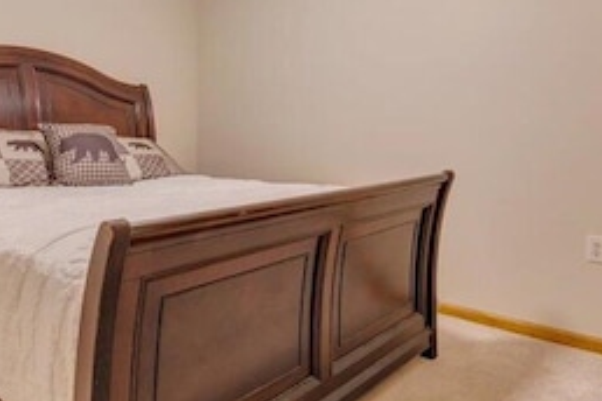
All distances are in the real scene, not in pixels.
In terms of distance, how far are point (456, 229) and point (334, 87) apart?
114 cm

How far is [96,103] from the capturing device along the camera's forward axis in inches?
139

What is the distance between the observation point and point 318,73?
351 centimetres

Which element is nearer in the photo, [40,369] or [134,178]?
[40,369]

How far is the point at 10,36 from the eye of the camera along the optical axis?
3.18 m

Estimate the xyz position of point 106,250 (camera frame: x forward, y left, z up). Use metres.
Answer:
(1.15, 0.39, -0.09)

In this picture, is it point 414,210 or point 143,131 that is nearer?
point 414,210

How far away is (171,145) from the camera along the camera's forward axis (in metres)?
4.19

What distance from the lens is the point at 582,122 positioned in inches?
101

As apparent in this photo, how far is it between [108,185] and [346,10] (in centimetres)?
172

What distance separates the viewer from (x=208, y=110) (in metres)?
4.25

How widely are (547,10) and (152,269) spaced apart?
2264 mm

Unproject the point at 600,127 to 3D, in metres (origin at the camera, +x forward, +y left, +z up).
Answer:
(2.51, -1.36, 0.35)

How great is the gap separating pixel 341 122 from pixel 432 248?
48.0 inches

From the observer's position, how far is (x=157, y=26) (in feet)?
13.0

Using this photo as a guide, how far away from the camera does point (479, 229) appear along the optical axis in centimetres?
295

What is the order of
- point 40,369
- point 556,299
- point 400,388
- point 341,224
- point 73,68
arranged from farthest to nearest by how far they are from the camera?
1. point 73,68
2. point 556,299
3. point 400,388
4. point 341,224
5. point 40,369

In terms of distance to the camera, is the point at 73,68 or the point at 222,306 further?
the point at 73,68

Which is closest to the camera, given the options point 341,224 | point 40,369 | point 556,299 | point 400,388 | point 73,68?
point 40,369

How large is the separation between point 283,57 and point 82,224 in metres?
2.31

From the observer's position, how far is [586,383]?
7.64ft

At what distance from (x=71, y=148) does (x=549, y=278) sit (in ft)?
8.01

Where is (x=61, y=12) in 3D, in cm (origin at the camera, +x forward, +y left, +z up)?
(339, 149, 119)
